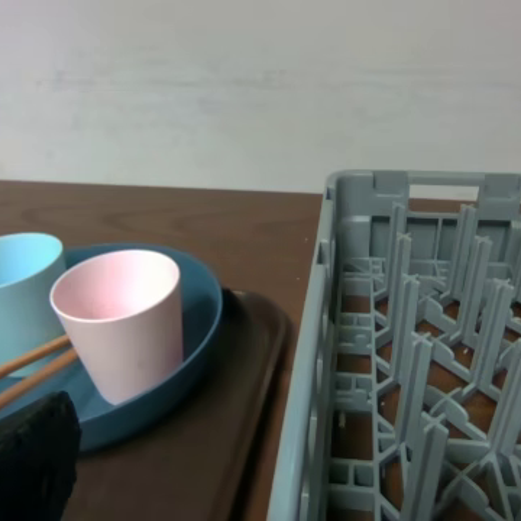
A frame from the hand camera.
Which way could the pinkish-white cup at (115, 297) slide in the image and risk hitting the light blue cup at (15, 255), left or right?
Answer:
left
If I exchange the positions of the light blue cup at (15, 255) and the pinkish-white cup at (115, 297), which way does the pinkish-white cup at (115, 297) travel in this photo, right or left?
Answer:
left
After a top-bottom mirror of this image, would the part of the brown tray at (165, 476) sit in the right or left half?
Answer:
left
